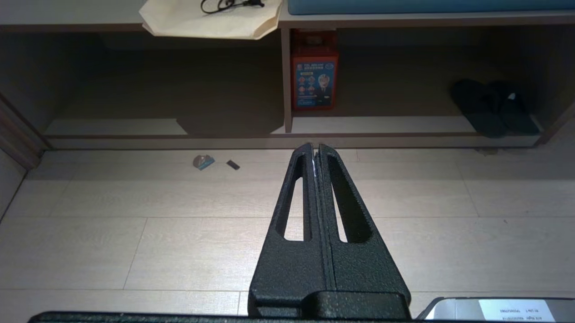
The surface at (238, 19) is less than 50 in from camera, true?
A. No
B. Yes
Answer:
B
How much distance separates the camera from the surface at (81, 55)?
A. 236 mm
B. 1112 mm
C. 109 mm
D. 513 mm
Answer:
B
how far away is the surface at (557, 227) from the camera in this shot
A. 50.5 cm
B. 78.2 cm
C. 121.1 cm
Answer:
B
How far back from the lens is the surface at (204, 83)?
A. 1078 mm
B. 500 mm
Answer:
A
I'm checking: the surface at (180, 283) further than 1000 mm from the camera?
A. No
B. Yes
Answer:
A
